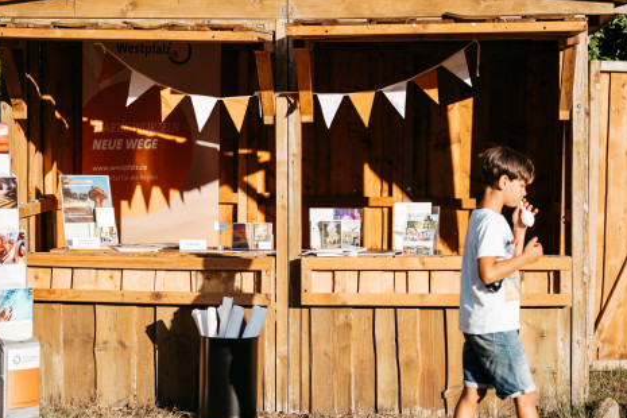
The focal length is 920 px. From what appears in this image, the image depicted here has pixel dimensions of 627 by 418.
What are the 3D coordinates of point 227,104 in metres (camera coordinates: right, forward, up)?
(-0.61, 6.49, 0.74)

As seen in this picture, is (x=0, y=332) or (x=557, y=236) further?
(x=557, y=236)

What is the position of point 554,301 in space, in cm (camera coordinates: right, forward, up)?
(164, 631, -63)

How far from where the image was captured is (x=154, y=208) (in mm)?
7579

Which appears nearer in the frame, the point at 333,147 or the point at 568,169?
the point at 568,169

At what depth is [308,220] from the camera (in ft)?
26.3

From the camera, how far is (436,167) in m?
7.91

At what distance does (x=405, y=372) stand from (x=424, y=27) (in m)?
2.35

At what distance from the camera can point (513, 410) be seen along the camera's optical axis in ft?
21.1

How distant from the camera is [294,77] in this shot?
6.56 m

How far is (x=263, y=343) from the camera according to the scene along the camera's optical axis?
6.41 meters

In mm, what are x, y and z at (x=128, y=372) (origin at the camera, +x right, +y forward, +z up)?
(-1296, 6476, -1149)

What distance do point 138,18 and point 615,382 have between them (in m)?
4.56

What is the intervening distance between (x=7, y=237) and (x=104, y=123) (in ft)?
5.74

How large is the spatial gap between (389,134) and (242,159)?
51.0 inches

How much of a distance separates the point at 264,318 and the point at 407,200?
7.16 feet

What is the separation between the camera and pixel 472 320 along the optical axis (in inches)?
184

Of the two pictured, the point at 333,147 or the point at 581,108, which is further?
the point at 333,147

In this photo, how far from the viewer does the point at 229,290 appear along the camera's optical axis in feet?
20.9

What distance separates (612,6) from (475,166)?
6.70 ft

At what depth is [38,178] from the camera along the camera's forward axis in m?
7.17
